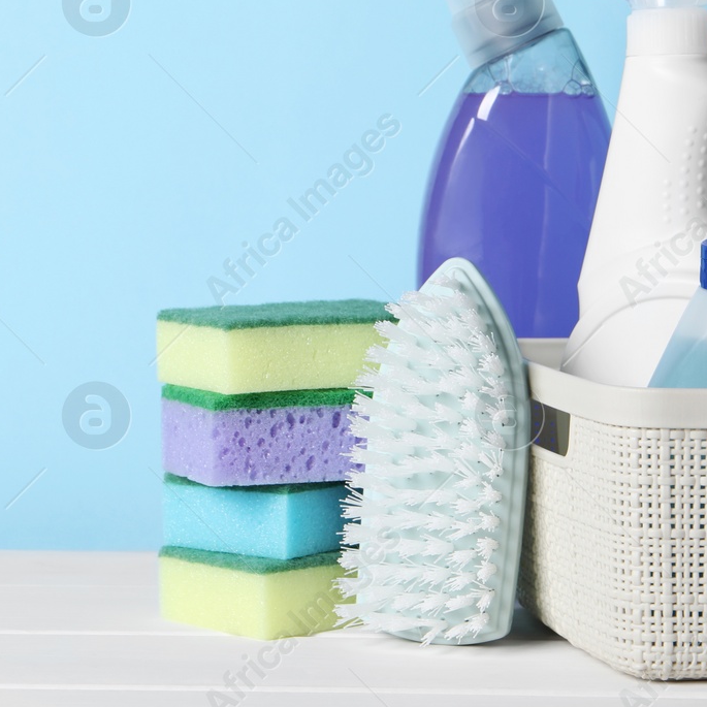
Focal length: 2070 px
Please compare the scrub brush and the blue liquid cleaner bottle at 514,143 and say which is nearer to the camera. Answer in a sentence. Weighing the scrub brush against the blue liquid cleaner bottle at 514,143 for camera distance, the nearer is the scrub brush.
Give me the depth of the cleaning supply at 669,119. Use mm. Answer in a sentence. The cleaning supply at 669,119 sits 858 millimeters from the camera.
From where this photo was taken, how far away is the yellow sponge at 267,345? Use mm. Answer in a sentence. Relative to the camera, the yellow sponge at 267,345 sits at a depth of 840 millimeters.
